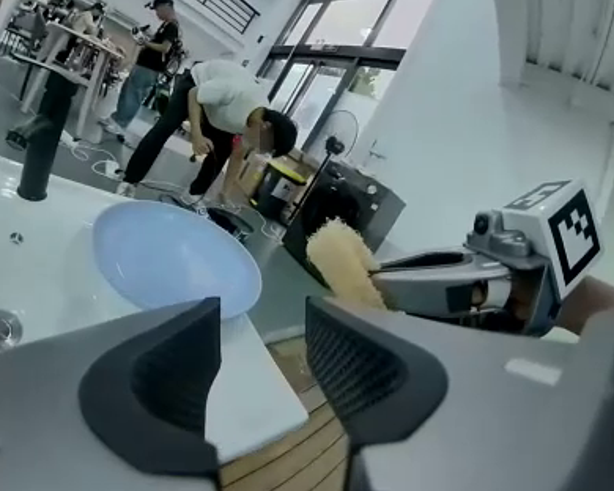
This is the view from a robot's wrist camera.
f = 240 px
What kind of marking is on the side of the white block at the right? A black and white square marker
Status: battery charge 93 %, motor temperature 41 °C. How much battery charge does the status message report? 93 %
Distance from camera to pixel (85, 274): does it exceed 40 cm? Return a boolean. false
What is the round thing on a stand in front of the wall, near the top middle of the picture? An electric fan
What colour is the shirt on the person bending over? The shirt is white.
